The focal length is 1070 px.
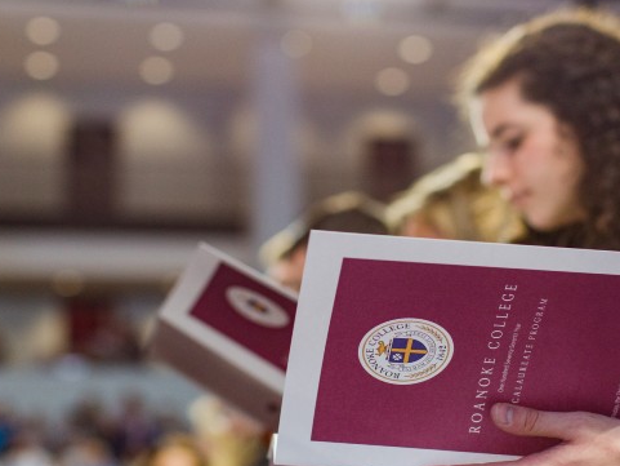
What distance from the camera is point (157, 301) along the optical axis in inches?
796

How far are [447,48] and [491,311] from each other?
1431 cm

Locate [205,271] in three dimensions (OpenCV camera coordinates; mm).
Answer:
(-182, 68, 1894)

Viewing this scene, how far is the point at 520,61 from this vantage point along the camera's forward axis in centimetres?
209

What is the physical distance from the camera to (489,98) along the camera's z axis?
2.11 metres

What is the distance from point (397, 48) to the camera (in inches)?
609

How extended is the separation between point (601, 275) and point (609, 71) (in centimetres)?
98

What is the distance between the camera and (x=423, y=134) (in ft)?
59.8

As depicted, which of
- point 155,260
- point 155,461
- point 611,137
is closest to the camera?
point 611,137

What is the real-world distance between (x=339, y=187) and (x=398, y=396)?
54.4ft

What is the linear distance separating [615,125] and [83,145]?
16.5m

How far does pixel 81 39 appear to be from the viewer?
50.5 feet

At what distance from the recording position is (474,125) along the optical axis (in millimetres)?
2291

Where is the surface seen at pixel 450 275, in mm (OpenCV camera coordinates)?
(160, 48, 1208)

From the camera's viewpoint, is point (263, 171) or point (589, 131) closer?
point (589, 131)

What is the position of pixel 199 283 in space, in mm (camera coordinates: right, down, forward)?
(-197, 90, 1929)

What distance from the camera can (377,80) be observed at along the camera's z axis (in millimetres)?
17301

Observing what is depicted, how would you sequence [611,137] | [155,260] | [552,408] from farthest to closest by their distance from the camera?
[155,260] → [611,137] → [552,408]

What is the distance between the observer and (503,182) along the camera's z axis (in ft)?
6.69

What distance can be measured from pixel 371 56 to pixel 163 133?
436 centimetres

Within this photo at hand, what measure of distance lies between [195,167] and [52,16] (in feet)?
14.5

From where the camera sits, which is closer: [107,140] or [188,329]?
[188,329]

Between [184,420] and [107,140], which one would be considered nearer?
[184,420]
